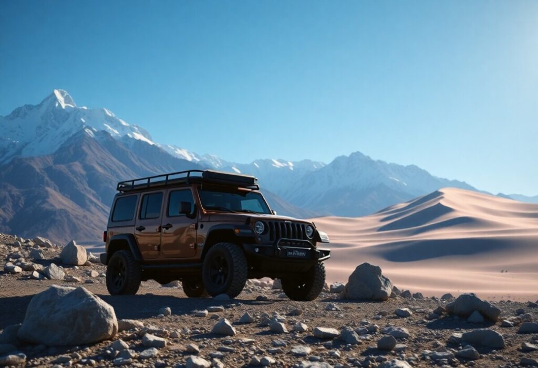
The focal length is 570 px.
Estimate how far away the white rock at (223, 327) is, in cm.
675.0
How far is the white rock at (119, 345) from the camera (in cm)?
585.9
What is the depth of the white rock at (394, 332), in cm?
712.1
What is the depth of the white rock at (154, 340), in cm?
601.6
